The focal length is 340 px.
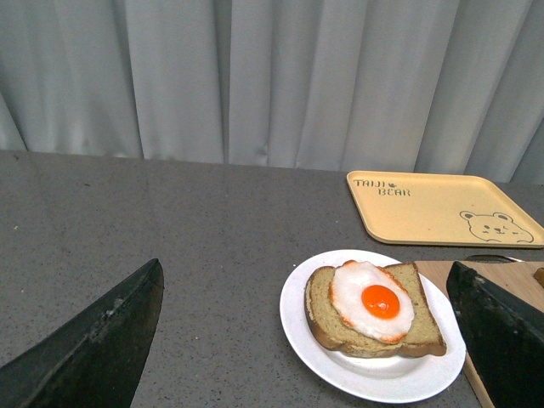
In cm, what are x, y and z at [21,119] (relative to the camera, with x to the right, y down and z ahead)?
(-52.4, -18.8, 70.5)

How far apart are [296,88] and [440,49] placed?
26.2 centimetres

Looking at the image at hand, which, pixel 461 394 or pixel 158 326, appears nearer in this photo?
pixel 461 394

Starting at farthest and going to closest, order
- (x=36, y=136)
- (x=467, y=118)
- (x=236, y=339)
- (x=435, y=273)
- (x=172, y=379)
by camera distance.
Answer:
1. (x=36, y=136)
2. (x=467, y=118)
3. (x=435, y=273)
4. (x=236, y=339)
5. (x=172, y=379)

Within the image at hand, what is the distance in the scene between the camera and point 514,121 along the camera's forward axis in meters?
0.675

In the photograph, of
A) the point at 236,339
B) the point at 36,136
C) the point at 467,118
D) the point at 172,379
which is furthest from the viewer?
the point at 36,136

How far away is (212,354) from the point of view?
0.356 metres

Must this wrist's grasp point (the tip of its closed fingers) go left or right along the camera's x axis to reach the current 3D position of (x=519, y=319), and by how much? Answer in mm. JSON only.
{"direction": "right", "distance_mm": 44}

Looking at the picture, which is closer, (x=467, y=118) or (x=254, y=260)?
(x=254, y=260)

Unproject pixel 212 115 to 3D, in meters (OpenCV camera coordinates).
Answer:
(-0.117, -0.187, 0.676)

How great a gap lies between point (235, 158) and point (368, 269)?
42.0 cm

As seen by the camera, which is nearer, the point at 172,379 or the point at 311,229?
the point at 172,379

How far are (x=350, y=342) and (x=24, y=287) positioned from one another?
0.397 meters

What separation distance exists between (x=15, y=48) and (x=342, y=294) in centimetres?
72.1

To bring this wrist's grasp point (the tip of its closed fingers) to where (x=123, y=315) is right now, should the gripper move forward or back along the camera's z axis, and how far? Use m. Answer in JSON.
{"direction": "back", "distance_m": 0.026}

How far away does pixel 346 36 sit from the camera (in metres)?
0.579

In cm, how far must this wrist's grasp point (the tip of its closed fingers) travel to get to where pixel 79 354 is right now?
6.1

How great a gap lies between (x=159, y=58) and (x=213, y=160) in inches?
8.75

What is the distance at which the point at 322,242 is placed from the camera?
528 millimetres

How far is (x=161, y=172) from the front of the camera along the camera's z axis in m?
0.694

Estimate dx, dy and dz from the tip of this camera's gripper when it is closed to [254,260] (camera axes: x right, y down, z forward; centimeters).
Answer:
(-3.4, 5.5, 38.2)

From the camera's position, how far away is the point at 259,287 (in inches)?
17.29

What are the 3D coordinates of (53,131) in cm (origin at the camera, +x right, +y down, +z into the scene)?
(-46.6, -16.6, 71.8)

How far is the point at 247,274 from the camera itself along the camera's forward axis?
45.8cm

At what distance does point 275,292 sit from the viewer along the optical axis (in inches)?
17.07

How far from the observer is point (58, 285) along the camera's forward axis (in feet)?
1.390

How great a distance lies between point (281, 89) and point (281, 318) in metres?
0.444
